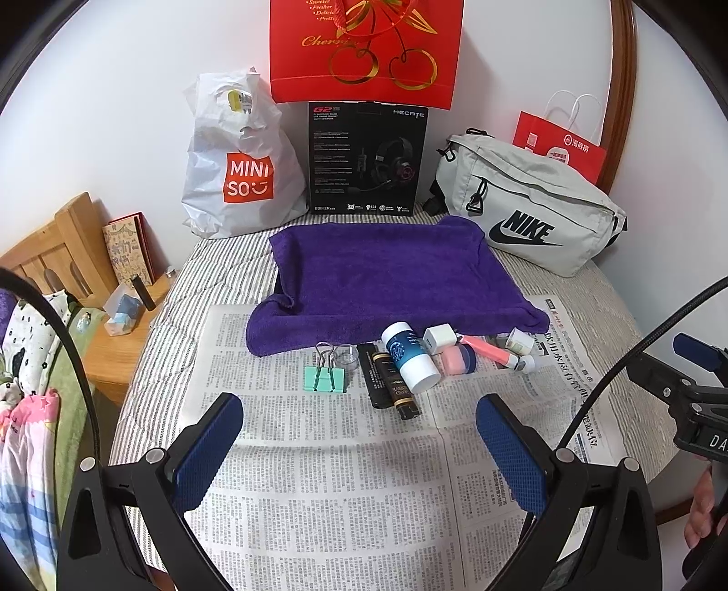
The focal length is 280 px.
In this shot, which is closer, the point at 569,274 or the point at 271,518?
the point at 271,518

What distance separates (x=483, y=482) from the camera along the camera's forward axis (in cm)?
21.5

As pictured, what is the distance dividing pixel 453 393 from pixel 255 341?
22.9cm

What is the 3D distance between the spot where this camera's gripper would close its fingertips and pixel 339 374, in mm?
155

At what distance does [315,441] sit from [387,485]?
80mm

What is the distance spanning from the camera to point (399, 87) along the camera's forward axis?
343 mm

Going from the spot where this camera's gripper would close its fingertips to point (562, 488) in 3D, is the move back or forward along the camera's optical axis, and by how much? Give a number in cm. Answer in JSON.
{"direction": "back", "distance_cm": 8.2}

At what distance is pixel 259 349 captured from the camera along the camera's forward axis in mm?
305

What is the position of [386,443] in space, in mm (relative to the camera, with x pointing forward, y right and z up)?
(244, 25, -121)

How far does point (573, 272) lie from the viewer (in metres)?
0.439

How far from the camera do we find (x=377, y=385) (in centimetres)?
27.9

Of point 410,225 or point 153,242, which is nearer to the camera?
point 410,225

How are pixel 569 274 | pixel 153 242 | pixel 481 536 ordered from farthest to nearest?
pixel 153 242 > pixel 569 274 > pixel 481 536

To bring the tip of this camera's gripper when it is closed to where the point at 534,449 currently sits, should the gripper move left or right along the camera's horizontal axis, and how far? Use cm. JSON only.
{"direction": "right", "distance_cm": 5.4}

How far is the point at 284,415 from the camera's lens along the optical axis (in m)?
0.263

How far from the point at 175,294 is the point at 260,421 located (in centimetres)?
26.7

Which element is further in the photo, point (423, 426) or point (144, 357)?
point (144, 357)

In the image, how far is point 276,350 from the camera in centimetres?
31.1

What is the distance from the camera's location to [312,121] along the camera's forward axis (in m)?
0.390

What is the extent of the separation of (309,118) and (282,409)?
0.449 meters

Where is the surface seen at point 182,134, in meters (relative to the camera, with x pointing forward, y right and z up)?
(0.438, -0.403, 0.412)

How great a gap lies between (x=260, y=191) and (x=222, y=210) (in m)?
0.080

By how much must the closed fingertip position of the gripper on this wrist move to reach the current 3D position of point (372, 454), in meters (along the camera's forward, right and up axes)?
(0.105, 0.013, -0.094)

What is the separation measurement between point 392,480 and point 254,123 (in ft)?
1.510

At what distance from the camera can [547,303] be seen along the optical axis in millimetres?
379

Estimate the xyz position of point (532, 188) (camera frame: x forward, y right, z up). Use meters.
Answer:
(0.398, 0.313, 0.231)

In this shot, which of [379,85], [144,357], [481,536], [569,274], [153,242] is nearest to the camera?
[481,536]
